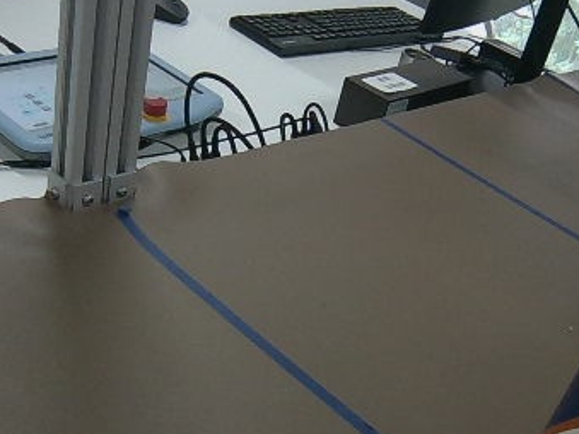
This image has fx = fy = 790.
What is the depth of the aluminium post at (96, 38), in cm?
57.1
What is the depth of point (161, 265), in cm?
59.9
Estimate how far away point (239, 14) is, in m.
1.427
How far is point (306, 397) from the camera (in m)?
0.522
